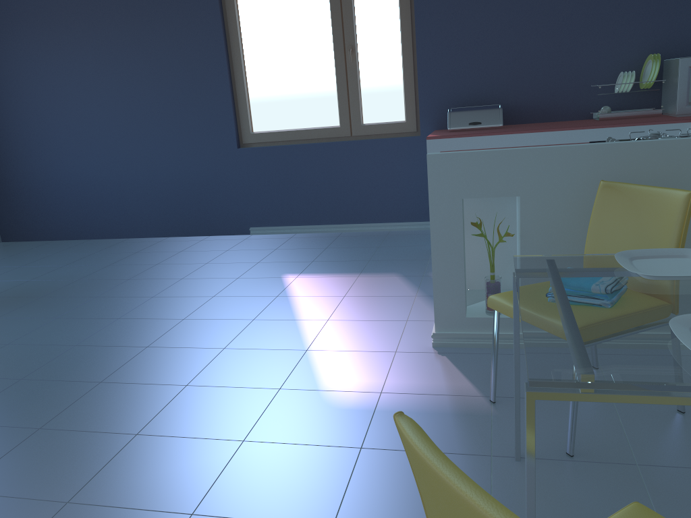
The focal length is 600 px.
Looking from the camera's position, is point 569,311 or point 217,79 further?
point 217,79

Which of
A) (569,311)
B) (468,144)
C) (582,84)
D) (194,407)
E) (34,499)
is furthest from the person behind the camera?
(582,84)

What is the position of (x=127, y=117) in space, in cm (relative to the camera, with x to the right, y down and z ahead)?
(-181, -117, 496)

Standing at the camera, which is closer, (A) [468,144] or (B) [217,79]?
(A) [468,144]

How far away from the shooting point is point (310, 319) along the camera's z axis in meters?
2.95

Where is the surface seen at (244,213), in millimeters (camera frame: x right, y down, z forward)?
(-835, -377, 4955)

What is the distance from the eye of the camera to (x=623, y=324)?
1.11 m

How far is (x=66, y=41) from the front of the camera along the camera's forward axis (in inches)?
193

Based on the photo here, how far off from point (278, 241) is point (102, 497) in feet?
10.1

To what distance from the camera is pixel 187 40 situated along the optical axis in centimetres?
467

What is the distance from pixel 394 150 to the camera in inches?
178

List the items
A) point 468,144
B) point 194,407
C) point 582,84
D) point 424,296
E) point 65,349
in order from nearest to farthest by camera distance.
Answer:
point 194,407 → point 65,349 → point 424,296 → point 468,144 → point 582,84

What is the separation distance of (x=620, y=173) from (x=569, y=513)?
1249mm

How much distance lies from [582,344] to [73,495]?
4.85ft

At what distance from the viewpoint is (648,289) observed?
128 cm

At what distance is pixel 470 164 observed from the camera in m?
2.28

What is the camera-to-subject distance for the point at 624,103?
13.4 ft

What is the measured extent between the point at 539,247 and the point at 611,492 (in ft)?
3.29

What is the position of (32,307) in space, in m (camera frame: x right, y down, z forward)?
(-1.84, 0.29, 3.52)

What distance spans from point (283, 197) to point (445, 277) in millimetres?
2634

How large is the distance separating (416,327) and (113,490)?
1.46 m

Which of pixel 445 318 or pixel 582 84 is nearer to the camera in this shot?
pixel 445 318

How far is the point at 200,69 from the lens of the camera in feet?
15.4
